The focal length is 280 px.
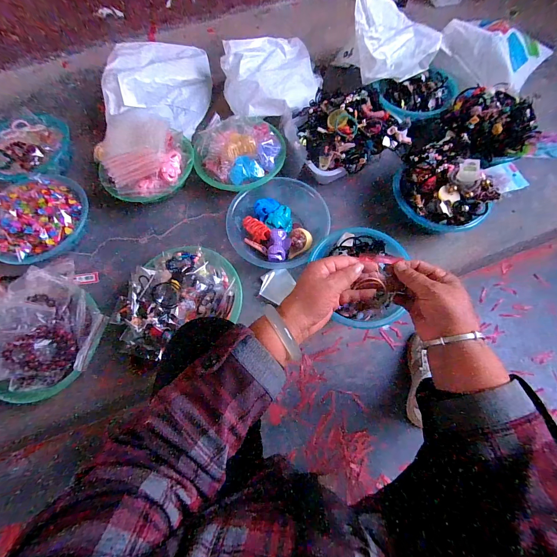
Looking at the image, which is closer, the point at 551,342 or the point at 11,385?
the point at 11,385

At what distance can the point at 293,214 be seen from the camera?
0.74m

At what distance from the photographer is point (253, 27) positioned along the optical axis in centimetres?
106.5

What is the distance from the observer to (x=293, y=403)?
0.75 metres

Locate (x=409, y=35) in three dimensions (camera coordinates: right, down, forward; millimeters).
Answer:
(370, -688, 780)

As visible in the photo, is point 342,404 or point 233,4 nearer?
point 342,404

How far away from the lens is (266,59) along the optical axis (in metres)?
0.79

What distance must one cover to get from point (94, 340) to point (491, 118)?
1.02 meters

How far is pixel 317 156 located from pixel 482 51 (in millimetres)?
574

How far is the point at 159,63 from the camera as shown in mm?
799

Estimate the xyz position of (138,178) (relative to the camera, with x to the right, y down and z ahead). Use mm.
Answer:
(-340, -243, 668)

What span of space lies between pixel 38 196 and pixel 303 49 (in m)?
0.84

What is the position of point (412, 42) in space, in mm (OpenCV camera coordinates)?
(377, -667, 778)

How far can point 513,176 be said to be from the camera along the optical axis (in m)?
0.65

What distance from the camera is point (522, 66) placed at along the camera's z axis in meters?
0.79

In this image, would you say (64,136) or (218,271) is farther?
(64,136)

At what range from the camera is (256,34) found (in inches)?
42.36

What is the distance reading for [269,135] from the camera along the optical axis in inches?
27.66

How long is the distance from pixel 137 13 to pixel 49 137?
61.1cm

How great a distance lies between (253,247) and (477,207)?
1.743 ft

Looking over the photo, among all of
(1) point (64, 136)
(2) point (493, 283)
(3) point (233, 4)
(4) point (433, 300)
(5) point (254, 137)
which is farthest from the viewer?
(3) point (233, 4)

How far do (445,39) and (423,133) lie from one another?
323mm

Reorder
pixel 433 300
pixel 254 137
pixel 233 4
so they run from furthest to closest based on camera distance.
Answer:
1. pixel 233 4
2. pixel 254 137
3. pixel 433 300
